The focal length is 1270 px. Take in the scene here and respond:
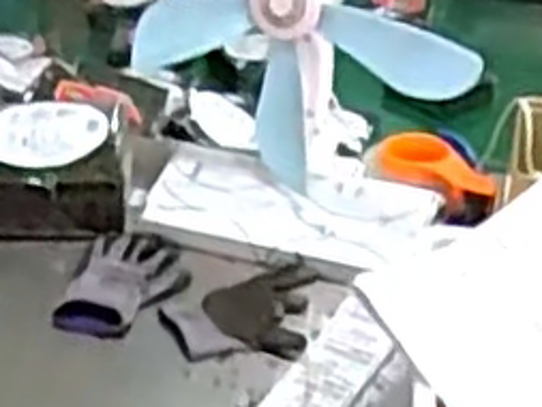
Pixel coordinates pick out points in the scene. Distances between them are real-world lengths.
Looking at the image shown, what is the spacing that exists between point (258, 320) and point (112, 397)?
181mm

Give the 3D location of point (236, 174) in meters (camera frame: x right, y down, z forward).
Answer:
(-0.039, -0.033, 1.444)

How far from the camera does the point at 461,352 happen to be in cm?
116.7

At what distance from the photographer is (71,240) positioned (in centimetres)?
137.5

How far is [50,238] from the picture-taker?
1.378m

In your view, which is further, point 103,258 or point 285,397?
point 103,258

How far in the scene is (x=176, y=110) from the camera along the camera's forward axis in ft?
7.609

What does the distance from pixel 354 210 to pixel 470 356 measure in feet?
0.934

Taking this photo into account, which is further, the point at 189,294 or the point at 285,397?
the point at 189,294

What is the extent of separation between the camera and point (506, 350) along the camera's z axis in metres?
1.175

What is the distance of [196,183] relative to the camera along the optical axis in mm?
1438

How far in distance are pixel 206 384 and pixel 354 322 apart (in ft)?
0.561

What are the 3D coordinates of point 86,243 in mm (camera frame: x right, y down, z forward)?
(-200, 44, 1375)

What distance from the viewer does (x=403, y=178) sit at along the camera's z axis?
4.707 ft

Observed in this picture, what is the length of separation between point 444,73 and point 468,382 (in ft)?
1.061

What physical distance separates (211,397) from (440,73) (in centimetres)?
39.9

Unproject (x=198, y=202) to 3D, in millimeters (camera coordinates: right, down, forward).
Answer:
(-81, -1, 1415)

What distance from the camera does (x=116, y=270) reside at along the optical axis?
1339mm

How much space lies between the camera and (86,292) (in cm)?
130.4

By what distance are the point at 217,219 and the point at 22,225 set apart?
215mm
